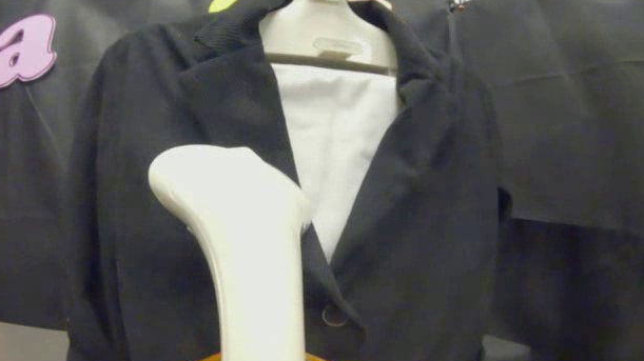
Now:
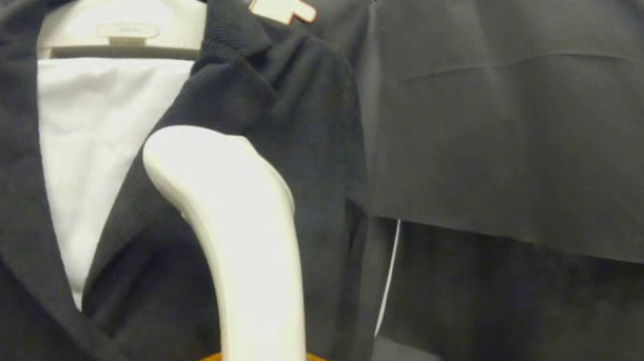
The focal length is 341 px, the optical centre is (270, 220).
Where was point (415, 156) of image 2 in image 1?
[509, 157]
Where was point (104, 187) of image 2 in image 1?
[345, 175]
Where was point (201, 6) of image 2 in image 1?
[377, 29]
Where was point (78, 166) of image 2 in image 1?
[320, 156]
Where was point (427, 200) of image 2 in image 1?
[522, 197]
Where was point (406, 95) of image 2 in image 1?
[495, 101]
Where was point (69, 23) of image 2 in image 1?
[278, 34]
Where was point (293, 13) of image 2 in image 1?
hidden
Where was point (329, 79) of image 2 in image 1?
[478, 95]
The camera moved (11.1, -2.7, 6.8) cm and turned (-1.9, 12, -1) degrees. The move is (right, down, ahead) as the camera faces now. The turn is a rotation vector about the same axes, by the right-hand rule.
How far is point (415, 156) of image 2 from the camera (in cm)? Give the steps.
In image 1: (509, 157)
Lens distortion: too large to triangulate
Depth ≈ 68.1 cm
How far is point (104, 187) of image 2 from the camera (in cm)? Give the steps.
In image 1: (345, 175)
Lens distortion: too large to triangulate
Depth ≈ 19.4 cm
